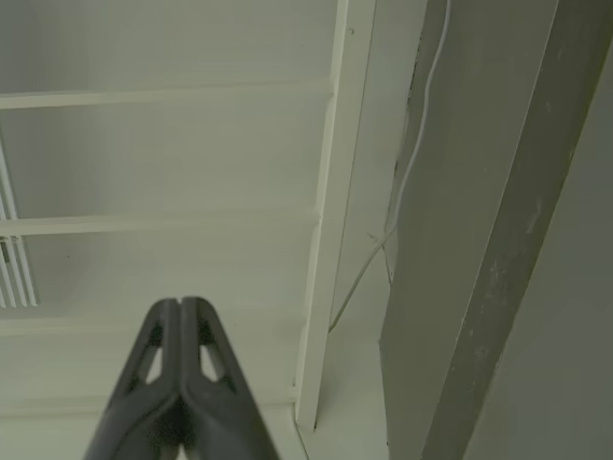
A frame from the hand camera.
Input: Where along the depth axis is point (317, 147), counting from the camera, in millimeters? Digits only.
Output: 1067
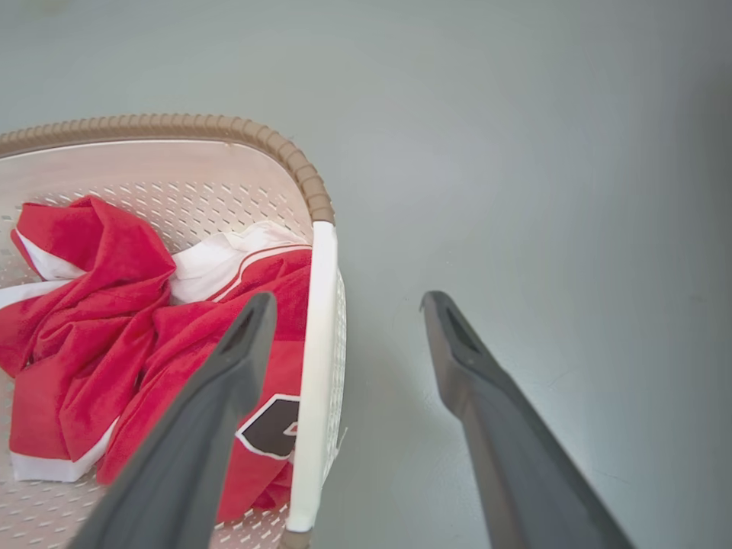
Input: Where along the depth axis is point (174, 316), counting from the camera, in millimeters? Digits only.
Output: 256
